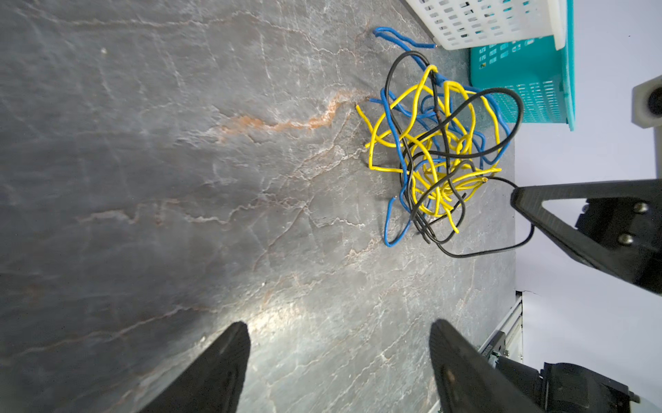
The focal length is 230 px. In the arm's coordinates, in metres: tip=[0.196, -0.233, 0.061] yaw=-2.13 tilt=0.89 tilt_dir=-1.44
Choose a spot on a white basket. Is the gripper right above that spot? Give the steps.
White basket: pixel (465, 23)
Spot straight below the gripper: (271, 304)
Error right in the picture ≈ 0.172 m
Error up in the picture ≈ 0.219 m
Picture right, in the arm's axes = (cos(yaw), sin(yaw)) = (cos(-2.13), sin(-2.13)) = (-0.531, -0.848)
Picture up, in the arm's axes = (-sin(yaw), cos(yaw)) = (0.848, -0.531)
Move = error right × picture right + error up × picture up = 0.172 × (-0.531, -0.848) + 0.219 × (0.848, -0.531) = (0.094, -0.262) m
Target = tip + move = (0.196, -0.233) + (0.094, -0.262) = (0.290, -0.495) m
Length of the move = √(0.094² + (-0.262)²) = 0.278 m
Lined up (within 0.02 m)? 0.278 ≥ 0.02, so no
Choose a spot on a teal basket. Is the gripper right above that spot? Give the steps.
Teal basket: pixel (525, 66)
Spot straight below the gripper: (271, 304)
Error right in the picture ≈ 0.295 m
Error up in the picture ≈ 0.219 m
Picture right, in the arm's axes = (cos(yaw), sin(yaw)) = (cos(-2.13), sin(-2.13)) = (-0.531, -0.848)
Picture up, in the arm's axes = (-sin(yaw), cos(yaw)) = (0.848, -0.531)
Move = error right × picture right + error up × picture up = 0.295 × (-0.531, -0.848) + 0.219 × (0.848, -0.531) = (0.029, -0.366) m
Target = tip + move = (0.196, -0.233) + (0.029, -0.366) = (0.225, -0.599) m
Length of the move = √(0.029² + (-0.366)²) = 0.367 m
Lined up (within 0.02 m)? 0.367 ≥ 0.02, so no
